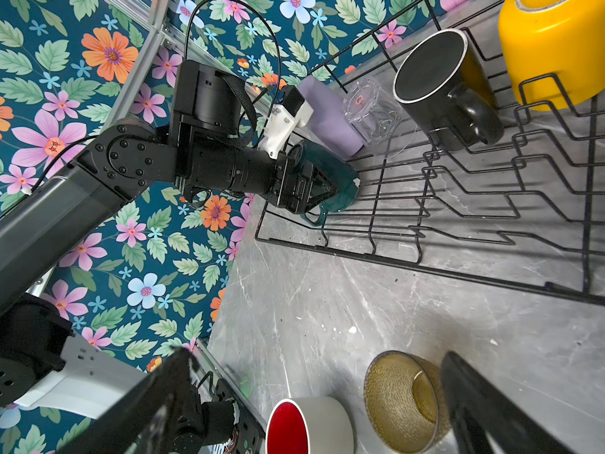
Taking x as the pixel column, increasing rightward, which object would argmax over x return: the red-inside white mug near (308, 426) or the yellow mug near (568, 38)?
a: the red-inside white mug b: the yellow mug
b: the yellow mug
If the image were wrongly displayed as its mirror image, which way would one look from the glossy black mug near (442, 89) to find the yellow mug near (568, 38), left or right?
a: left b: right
a: left
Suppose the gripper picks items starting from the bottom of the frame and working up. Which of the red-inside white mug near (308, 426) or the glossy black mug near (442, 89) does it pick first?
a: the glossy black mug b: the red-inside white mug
b: the red-inside white mug
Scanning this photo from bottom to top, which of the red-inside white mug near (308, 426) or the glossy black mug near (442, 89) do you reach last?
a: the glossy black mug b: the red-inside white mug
a: the glossy black mug
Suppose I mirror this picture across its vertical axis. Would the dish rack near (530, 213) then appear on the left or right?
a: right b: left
b: left
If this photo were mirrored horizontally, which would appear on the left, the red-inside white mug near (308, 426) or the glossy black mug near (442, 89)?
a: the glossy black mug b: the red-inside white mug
a: the glossy black mug
